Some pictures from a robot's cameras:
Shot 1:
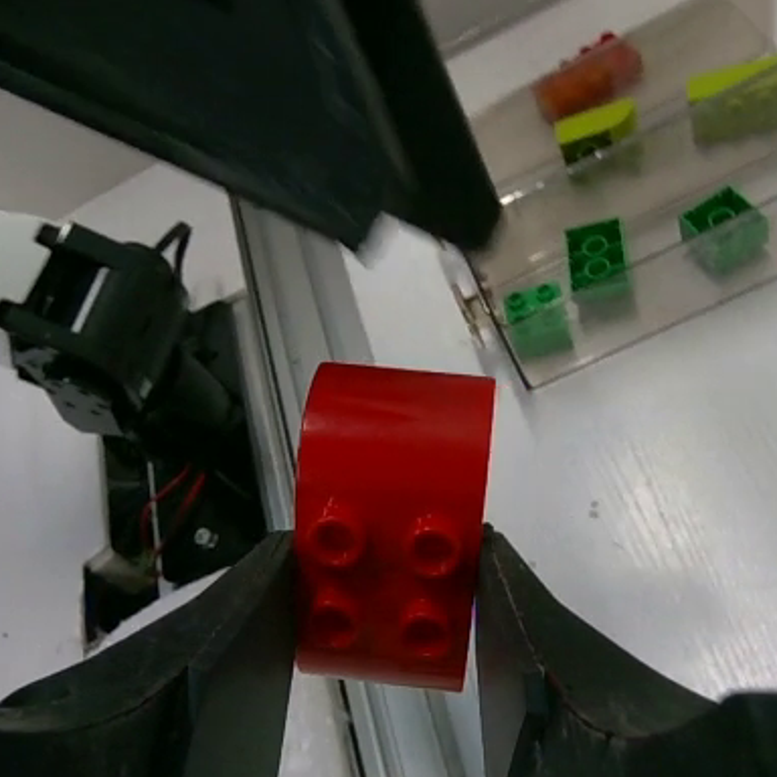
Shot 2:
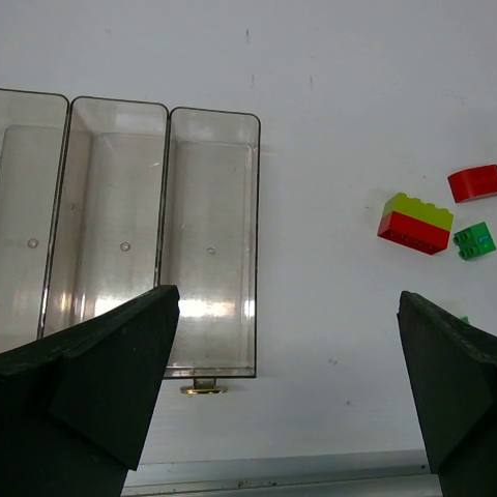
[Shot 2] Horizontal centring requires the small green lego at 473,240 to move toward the left.
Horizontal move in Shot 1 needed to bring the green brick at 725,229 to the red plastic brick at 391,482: left.
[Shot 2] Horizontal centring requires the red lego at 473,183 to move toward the left.
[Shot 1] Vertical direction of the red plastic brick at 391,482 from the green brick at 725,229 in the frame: down
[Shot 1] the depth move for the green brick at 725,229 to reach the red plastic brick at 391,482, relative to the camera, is closer
